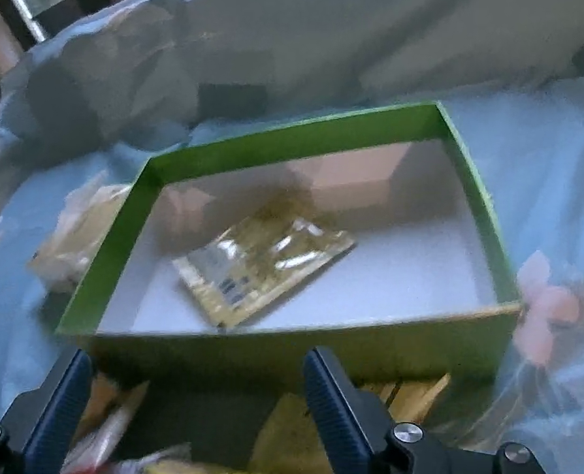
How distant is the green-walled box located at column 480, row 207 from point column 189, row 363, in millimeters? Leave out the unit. 198
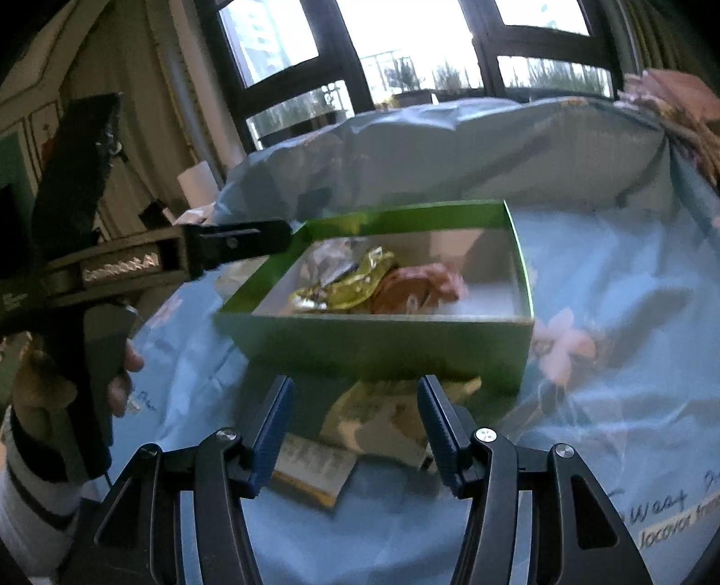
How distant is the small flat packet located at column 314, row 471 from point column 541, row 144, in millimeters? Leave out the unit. 594
